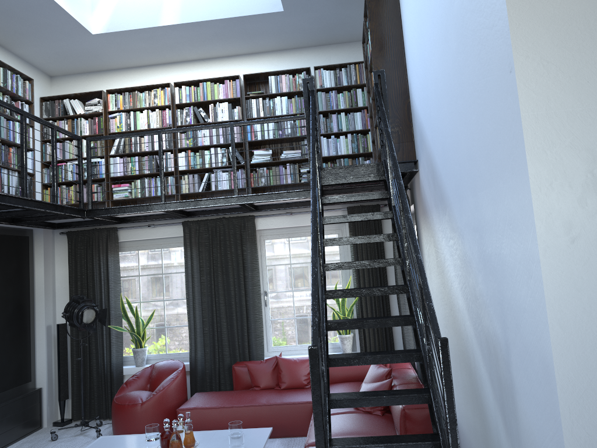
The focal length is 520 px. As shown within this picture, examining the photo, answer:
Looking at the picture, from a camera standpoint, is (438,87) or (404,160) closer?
(438,87)

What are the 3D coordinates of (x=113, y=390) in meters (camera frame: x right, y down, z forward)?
(-2.30, 2.33, 6.44)

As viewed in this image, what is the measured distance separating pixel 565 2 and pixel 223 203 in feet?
14.1

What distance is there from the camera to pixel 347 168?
4408mm

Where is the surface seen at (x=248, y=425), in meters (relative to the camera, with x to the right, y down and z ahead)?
(-0.51, 2.25, 5.24)

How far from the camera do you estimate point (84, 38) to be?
6.04 m

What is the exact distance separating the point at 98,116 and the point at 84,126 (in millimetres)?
236

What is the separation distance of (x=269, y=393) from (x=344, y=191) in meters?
2.31

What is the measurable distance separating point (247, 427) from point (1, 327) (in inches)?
119

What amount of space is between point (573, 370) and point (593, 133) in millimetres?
815

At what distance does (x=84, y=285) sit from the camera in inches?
261

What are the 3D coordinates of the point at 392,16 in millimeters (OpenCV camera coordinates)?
(837, -1669, 4621)

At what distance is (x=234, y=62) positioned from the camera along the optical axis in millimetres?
6845

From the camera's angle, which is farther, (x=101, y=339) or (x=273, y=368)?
(x=101, y=339)

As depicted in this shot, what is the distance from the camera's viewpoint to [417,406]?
3.91 m

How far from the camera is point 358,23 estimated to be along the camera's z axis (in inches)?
243

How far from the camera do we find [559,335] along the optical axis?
175 centimetres

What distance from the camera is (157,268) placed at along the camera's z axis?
22.3ft

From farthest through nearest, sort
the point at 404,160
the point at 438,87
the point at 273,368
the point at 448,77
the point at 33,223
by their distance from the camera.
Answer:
the point at 33,223
the point at 273,368
the point at 404,160
the point at 438,87
the point at 448,77

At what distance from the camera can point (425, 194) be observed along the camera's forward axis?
4126 mm

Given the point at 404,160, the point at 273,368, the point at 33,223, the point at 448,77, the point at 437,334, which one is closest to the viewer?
the point at 437,334

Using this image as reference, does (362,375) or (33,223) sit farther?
(33,223)

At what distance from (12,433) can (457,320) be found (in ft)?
16.9
